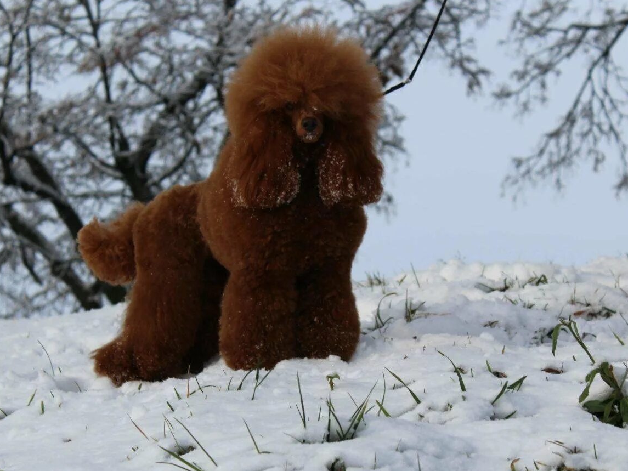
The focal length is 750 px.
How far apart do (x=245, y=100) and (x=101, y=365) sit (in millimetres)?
1526

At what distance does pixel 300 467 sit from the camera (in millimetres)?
2033

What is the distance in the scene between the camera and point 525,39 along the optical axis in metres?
9.94

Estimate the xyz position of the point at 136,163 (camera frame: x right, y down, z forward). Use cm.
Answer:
(-270, -110, 1142)

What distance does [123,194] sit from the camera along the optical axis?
38.3 feet

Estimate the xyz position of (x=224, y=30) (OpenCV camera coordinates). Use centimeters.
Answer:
(-123, -280, 1031)

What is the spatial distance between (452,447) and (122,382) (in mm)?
2004

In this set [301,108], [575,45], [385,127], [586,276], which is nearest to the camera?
[301,108]

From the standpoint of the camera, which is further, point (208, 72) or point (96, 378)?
point (208, 72)

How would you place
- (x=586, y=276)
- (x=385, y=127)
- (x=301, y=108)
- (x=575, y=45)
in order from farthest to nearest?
(x=385, y=127)
(x=575, y=45)
(x=586, y=276)
(x=301, y=108)

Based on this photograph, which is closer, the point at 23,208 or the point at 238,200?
the point at 238,200

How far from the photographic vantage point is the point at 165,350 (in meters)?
3.67

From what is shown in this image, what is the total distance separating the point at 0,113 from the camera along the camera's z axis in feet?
32.1

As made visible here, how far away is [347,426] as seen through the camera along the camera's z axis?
2.26 metres

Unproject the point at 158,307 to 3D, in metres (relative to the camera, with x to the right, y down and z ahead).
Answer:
(-0.77, 0.35, 3.69)

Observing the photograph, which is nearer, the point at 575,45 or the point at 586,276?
the point at 586,276

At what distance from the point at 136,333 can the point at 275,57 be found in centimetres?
152

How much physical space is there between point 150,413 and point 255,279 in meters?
0.86

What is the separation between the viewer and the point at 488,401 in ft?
8.37

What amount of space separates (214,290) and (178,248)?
0.36 meters

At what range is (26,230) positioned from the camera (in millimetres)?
11299

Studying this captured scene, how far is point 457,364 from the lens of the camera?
3023mm

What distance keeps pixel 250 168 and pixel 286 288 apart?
588 millimetres
